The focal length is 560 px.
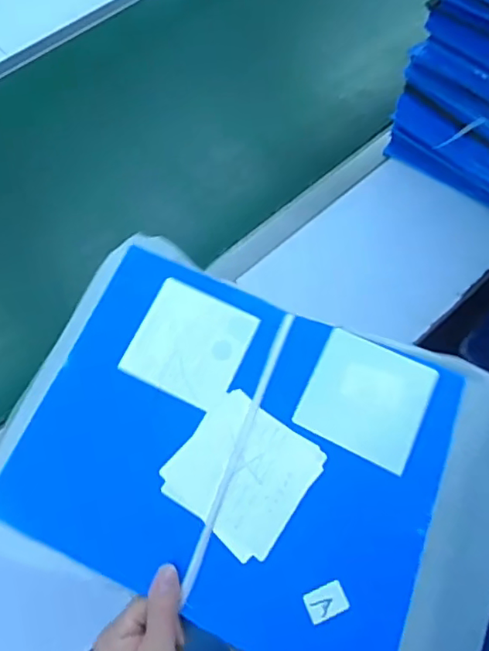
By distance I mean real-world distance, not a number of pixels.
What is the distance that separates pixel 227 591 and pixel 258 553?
0.036m

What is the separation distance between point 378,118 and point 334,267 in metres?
0.290

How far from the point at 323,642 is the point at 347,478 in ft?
0.389

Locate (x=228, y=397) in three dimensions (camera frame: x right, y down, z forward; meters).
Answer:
(-0.015, 0.062, 0.521)

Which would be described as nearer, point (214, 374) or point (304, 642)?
point (304, 642)

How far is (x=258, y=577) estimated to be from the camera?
0.473 metres

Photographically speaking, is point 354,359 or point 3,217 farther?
point 3,217

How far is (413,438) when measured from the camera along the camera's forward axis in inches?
19.80

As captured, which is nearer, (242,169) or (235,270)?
(235,270)

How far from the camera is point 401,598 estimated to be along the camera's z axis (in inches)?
18.25

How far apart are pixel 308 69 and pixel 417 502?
87.1cm

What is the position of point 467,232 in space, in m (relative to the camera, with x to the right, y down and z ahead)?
(0.348, -0.148, 0.883)

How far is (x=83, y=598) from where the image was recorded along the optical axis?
2.298ft

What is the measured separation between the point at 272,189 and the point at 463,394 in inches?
23.36

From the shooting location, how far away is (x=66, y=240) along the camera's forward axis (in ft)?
3.342

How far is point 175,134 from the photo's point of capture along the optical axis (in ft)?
3.483

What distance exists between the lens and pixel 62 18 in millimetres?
1131

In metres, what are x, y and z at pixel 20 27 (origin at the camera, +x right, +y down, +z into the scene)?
(-0.482, -0.642, 1.125)

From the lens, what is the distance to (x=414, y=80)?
826 mm

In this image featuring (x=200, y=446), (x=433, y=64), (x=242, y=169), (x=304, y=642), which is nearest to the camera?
(x=304, y=642)

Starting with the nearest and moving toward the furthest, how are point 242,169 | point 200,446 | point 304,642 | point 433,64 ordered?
point 304,642 → point 200,446 → point 433,64 → point 242,169

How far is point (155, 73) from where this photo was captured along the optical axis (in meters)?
1.070

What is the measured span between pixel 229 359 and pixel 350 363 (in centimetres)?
11.1
